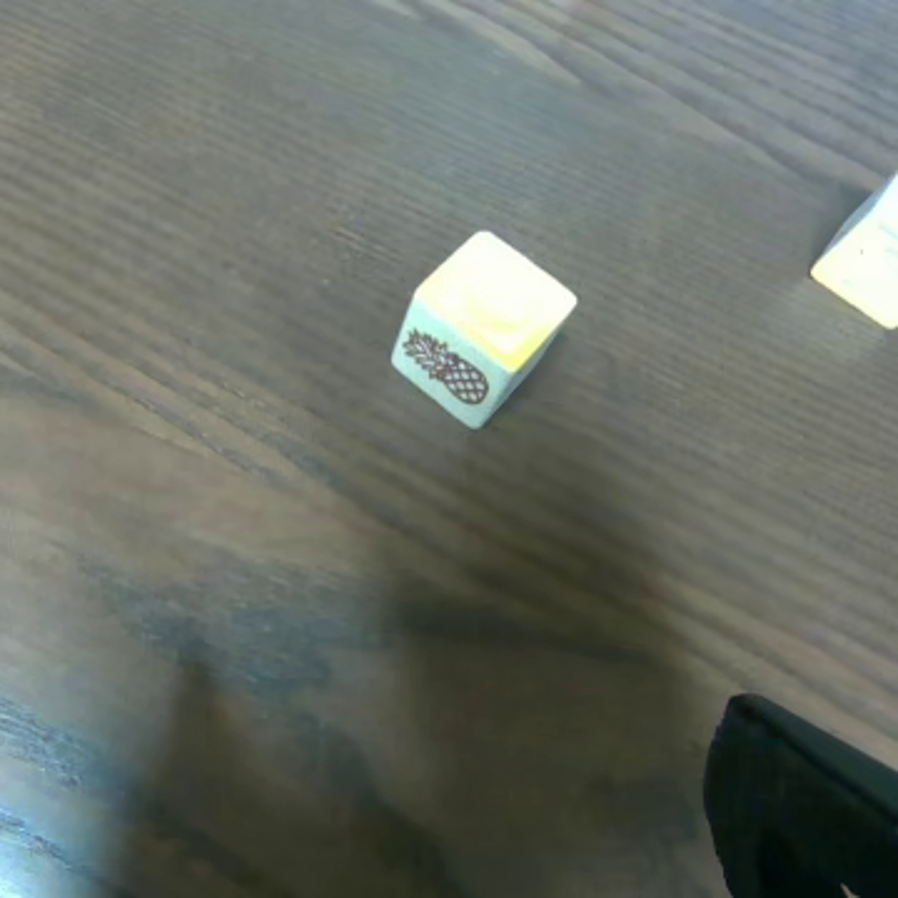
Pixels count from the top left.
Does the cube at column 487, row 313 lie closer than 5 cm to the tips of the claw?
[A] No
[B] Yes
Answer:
A
